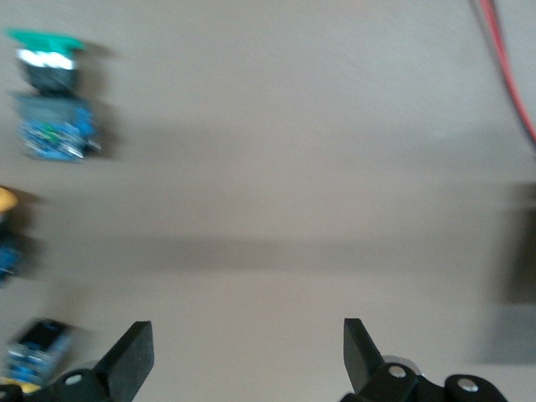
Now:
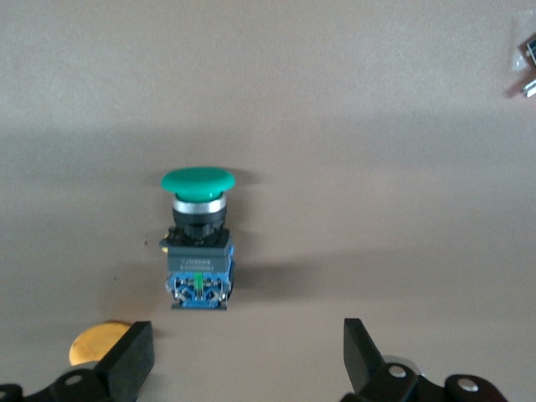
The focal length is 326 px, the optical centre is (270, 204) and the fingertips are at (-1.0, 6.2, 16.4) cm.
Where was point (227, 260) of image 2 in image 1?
[78, 118]
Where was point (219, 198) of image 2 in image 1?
[65, 56]
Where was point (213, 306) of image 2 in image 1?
[68, 159]
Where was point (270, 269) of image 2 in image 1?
[127, 138]
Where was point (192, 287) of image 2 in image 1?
[45, 139]
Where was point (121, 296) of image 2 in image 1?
out of view
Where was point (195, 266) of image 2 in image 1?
[45, 117]
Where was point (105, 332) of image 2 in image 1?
out of view
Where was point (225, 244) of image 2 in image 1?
[74, 100]
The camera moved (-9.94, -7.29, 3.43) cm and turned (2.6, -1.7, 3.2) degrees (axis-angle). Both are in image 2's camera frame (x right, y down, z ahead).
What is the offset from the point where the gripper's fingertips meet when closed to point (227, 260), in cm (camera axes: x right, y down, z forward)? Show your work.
Match in image 1: (78, 118)
Lens distortion: small
Without the rotation = (78, 118) rotated by (-2.6, 1.7, -3.2) degrees = (89, 145)
Disparity in x = 89 - 227 = -138 px
Pixels from centre = 89 - 270 = -181 px
Depth = (focal length * move right - pixels from centre * move ahead) / disparity = (326 * (-9.94) - (-181) * 3.43) / (-138) = (-3240.44 - (-620.83)) / (-138) = -2619.61 / (-138) = 19.0 cm
Right of the camera = (x - centre x) * depth / focal length = (227 - 270) * 19.0 / 326 = -2.5 cm
Down from the camera = (y - centre y) * depth / focal length = (260 - 204) * 19.0 / 326 = 3.3 cm
Offset = (right, down, depth) - fingertips = (-2.5, 3.3, 19.0) - (-1.0, 6.2, 16.4) = (-1.5, -2.9, 2.6) cm
Would the fingertips close on that exact spot? no
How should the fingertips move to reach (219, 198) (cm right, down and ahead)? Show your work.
Match in image 1: (65, 56)
Lens distortion: small
Without the rotation = (65, 56) rotated by (-2.6, 1.7, -3.2) degrees = (75, 87)
Disparity in x = 75 - 219 = -144 px
Pixels from centre = 75 - 270 = -195 px
Depth = (focal length * move right - pixels from centre * move ahead) / disparity = (326 * (-9.94) - (-195) * 3.43) / (-144) = (-3240.44 - (-668.85)) / (-144) = -2571.59 / (-144) = 17.9 cm
Right of the camera = (x - centre x) * depth / focal length = (219 - 270) * 17.9 / 326 = -2.8 cm
Down from the camera = (y - centre y) * depth / focal length = (198 - 204) * 17.9 / 326 = -0.3 cm
Offset = (right, down, depth) - fingertips = (-2.8, -0.3, 17.9) - (-1.0, 6.2, 16.4) = (-1.8, -6.5, 1.5) cm
Would the fingertips close on that exact spot? no
